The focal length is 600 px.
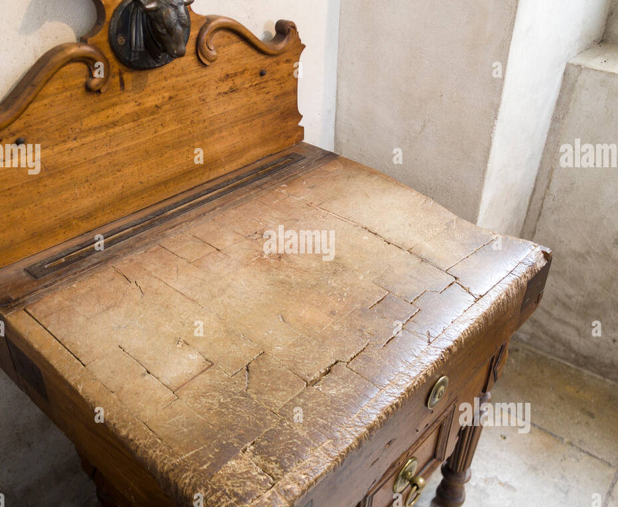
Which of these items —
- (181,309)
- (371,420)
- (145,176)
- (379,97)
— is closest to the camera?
(371,420)

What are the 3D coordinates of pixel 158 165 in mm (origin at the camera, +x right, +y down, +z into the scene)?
(-444, -259, 1765)

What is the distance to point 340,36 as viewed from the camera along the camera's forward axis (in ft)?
7.62

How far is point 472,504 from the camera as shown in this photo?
2.23m

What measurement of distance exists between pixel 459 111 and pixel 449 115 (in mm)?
39

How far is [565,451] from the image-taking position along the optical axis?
243 cm

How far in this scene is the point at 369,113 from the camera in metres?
2.37

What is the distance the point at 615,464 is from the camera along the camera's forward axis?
238 centimetres

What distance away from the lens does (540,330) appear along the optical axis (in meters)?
2.89

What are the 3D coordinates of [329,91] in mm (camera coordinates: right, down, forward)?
(79, -641, 2399)

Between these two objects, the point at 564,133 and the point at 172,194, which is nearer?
the point at 172,194

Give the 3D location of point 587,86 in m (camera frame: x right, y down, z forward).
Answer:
(1.08, -0.64, 2.35)

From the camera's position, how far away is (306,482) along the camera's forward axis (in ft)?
3.39

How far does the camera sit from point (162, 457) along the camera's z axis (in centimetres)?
105

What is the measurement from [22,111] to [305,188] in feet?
2.80

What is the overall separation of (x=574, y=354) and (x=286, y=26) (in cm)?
198

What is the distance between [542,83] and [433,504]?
161 centimetres

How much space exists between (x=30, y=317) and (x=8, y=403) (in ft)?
1.81

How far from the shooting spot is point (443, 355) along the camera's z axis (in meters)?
1.33

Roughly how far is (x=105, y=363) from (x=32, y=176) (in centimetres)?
55

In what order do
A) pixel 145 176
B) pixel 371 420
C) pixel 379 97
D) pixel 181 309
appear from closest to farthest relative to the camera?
pixel 371 420, pixel 181 309, pixel 145 176, pixel 379 97

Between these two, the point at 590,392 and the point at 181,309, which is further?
the point at 590,392
